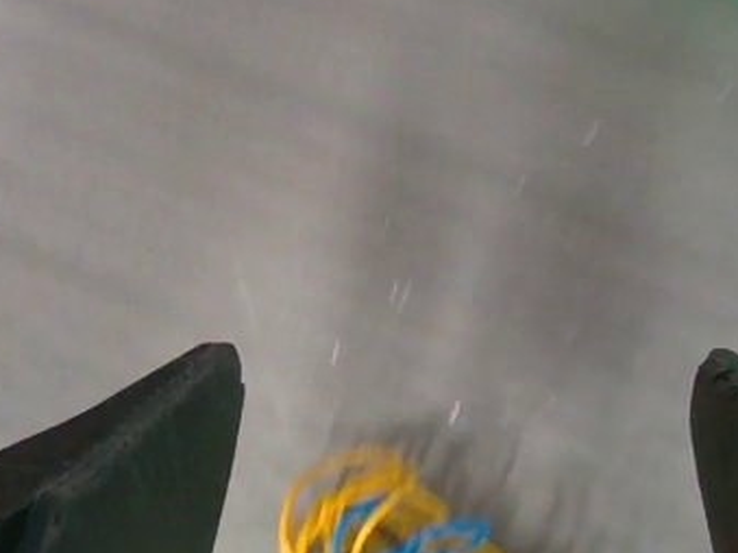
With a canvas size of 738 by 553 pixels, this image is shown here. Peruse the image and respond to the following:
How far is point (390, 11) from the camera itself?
0.764ft

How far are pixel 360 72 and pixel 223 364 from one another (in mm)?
111

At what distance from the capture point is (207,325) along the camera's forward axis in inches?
10.04

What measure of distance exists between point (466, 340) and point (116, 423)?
13.6 centimetres

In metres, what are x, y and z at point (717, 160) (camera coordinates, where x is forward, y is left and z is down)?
(0.218, -0.084, -0.028)

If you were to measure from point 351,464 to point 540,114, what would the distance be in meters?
0.103

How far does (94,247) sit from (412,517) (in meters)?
0.113

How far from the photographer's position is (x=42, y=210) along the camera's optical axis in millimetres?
263

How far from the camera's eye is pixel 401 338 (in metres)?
0.242

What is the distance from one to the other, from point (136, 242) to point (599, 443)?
13.2cm

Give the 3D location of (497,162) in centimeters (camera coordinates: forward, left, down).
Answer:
(23.1, -3.2, -2.8)

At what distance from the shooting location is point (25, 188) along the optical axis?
263 millimetres

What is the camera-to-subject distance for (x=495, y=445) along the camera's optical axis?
0.786 ft

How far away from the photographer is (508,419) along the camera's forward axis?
9.36 inches

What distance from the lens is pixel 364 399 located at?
9.71 inches

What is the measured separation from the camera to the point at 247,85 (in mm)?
244

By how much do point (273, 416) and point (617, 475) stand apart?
0.297 ft

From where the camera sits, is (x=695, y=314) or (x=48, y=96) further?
(x=48, y=96)

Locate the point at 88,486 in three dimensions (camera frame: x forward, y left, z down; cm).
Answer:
(9.7, 2.7, 2.1)

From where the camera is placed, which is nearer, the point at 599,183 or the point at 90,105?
the point at 599,183

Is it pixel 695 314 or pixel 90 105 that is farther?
pixel 90 105
